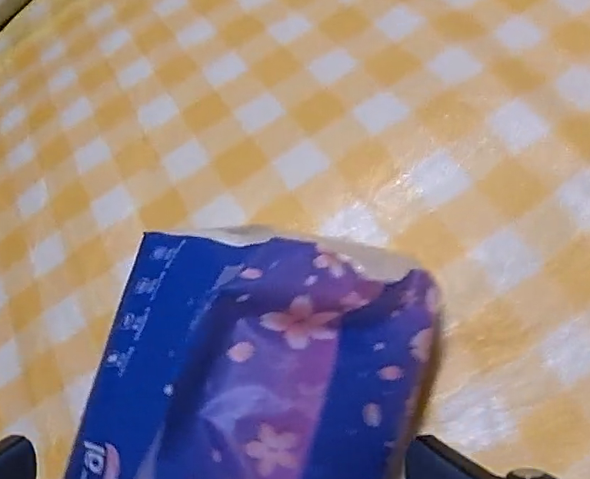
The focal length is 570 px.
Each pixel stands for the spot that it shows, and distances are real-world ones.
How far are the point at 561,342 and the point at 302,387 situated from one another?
9.1 cm

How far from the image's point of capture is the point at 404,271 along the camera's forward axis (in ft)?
0.53

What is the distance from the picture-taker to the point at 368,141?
229 mm

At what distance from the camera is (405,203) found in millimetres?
211

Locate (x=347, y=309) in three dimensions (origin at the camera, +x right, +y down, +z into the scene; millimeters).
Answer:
(14, 18, 150)

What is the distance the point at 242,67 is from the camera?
0.892 ft

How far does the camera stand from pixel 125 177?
0.26 metres

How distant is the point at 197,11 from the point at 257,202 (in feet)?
0.47

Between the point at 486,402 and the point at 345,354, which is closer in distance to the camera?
the point at 345,354

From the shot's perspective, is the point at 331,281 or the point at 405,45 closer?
the point at 331,281

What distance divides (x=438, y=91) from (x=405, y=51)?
2.9 centimetres

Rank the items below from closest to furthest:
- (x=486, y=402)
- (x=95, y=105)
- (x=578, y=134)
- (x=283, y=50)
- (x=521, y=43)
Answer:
(x=486, y=402), (x=578, y=134), (x=521, y=43), (x=283, y=50), (x=95, y=105)

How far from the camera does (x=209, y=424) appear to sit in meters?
0.14

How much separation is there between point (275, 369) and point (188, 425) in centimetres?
2.6

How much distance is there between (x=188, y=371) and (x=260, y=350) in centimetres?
1.9

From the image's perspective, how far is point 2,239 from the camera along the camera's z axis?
269mm

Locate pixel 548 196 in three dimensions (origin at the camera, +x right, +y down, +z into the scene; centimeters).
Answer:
(9.3, -1.7, 19.6)

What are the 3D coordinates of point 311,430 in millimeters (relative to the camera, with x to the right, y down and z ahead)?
(5, 47, 138)

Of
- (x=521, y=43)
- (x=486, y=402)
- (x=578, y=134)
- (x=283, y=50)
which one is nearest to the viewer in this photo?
(x=486, y=402)

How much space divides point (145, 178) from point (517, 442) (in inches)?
7.50

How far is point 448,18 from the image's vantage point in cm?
24.9

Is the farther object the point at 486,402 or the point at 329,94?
the point at 329,94

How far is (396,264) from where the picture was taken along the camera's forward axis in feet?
0.53
